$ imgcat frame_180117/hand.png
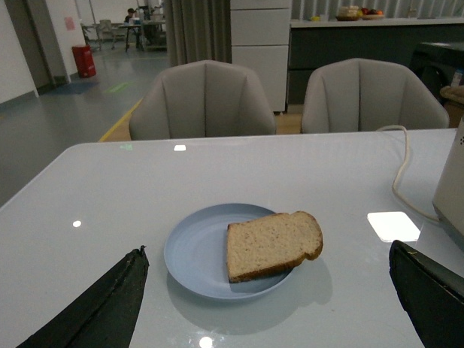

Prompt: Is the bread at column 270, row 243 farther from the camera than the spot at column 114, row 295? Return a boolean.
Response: True

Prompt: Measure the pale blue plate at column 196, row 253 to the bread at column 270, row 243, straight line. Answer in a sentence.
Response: It comes to 11.3 centimetres.

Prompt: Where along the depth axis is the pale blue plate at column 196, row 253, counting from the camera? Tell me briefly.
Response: Maybe 44.8 centimetres.

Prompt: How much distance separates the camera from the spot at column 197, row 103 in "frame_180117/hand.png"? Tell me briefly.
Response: 102.2 centimetres.

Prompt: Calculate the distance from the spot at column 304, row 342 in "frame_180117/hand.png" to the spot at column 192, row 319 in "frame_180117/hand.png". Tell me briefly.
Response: Roughly 13.2 centimetres in a straight line.

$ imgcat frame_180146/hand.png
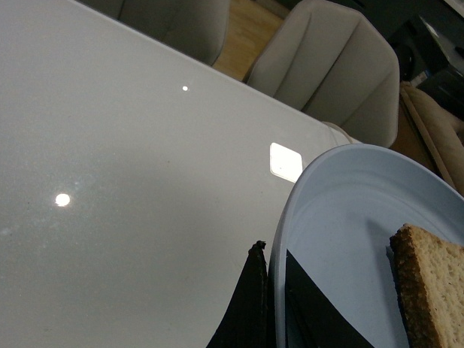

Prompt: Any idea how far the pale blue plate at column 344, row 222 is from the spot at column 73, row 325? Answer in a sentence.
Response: That's roughly 26.1 centimetres.

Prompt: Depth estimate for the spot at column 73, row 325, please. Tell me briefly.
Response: 26.8 centimetres.

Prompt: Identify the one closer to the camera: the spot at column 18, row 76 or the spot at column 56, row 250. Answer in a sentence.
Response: The spot at column 56, row 250 is closer to the camera.

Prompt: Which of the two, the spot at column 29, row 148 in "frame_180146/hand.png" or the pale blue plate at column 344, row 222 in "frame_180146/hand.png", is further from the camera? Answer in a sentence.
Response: The spot at column 29, row 148 in "frame_180146/hand.png" lies farther out.

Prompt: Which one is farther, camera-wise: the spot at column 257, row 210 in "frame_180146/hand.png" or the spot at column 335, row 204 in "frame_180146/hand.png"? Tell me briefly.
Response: The spot at column 257, row 210 in "frame_180146/hand.png", I'd say.

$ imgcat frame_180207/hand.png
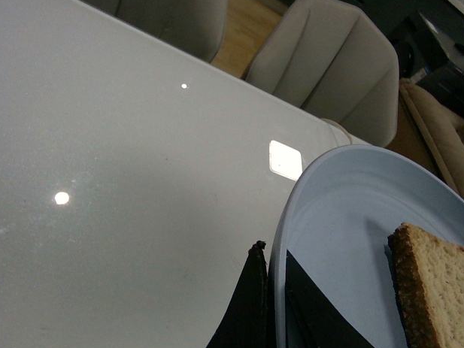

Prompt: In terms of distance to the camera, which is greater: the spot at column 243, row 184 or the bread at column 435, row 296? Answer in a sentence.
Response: The spot at column 243, row 184 is further away.

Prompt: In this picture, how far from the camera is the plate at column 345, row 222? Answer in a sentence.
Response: It's about 14.6 centimetres away.

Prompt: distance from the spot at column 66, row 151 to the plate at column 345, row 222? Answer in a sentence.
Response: It comes to 33.4 centimetres.

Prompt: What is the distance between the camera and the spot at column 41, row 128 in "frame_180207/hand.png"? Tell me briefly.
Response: Roughly 36.1 centimetres.

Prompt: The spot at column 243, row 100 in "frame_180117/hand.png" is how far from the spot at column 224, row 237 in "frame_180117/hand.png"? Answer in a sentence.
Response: It's about 60.4 centimetres.

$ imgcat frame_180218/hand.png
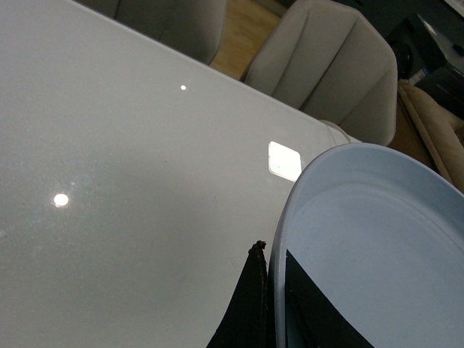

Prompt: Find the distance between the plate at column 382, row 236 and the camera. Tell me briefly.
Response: 15.7 centimetres, roughly.

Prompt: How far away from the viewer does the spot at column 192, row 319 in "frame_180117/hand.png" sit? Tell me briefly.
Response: Somewhere near 35.8 centimetres.

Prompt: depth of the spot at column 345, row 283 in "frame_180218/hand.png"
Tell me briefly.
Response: 13.0 centimetres or so.

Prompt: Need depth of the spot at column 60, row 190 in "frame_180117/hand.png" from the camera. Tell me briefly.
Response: Depth: 64.5 centimetres.

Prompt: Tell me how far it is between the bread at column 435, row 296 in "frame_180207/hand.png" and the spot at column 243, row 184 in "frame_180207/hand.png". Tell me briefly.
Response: approx 35.5 centimetres

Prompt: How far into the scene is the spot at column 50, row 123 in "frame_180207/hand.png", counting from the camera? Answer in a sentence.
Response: The spot at column 50, row 123 in "frame_180207/hand.png" sits about 37.1 centimetres away.

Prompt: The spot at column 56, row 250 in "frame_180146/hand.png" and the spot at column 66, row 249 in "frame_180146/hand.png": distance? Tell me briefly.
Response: Best guess: 0.9 centimetres.

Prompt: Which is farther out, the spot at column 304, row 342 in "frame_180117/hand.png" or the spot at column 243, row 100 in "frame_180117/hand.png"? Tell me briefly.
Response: the spot at column 243, row 100 in "frame_180117/hand.png"

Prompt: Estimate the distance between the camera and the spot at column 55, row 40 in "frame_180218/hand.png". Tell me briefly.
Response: Maybe 45.7 centimetres.

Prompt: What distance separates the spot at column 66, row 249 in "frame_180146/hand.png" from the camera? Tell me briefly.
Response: Depth: 30.0 centimetres.

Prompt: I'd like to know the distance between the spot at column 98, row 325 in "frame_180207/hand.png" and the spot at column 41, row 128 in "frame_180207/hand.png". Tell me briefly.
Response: Somewhere around 23.9 centimetres.

